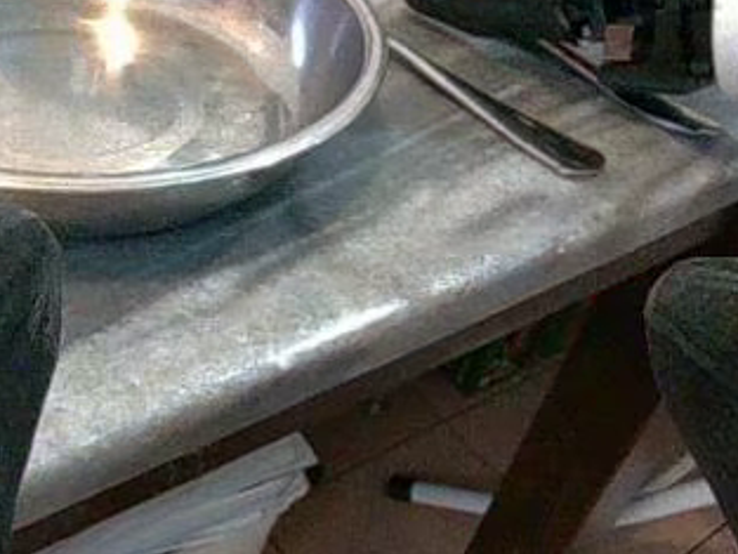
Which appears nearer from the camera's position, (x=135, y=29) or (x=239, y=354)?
(x=239, y=354)

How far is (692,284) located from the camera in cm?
10.0

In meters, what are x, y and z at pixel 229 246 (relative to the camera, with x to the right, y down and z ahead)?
(-0.032, -0.007, 0.221)

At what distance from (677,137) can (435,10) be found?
0.299ft

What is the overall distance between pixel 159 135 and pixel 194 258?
47 millimetres

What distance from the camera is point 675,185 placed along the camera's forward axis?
28.4 cm

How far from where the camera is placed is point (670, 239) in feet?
1.004

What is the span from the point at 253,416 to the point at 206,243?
44 mm

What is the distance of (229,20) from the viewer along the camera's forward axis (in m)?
0.281

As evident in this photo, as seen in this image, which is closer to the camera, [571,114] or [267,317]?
[267,317]

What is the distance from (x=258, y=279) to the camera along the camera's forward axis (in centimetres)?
21.6

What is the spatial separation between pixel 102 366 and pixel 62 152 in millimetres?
73

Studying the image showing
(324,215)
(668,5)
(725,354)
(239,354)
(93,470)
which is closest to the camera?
(725,354)

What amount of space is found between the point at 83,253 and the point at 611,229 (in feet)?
0.459

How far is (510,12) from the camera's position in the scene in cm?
30.9

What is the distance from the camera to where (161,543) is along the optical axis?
73.2 centimetres

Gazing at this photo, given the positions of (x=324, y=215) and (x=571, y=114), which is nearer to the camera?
(x=324, y=215)

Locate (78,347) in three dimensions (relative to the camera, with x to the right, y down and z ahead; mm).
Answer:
(-58, 14, 189)

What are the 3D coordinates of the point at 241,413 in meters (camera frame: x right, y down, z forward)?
(-0.026, 0.027, 0.195)

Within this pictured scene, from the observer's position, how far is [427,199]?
253 mm

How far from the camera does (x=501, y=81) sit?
0.310 metres

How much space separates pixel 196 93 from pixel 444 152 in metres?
0.071

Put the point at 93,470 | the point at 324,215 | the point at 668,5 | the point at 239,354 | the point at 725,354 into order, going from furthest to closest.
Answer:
the point at 668,5, the point at 324,215, the point at 239,354, the point at 93,470, the point at 725,354
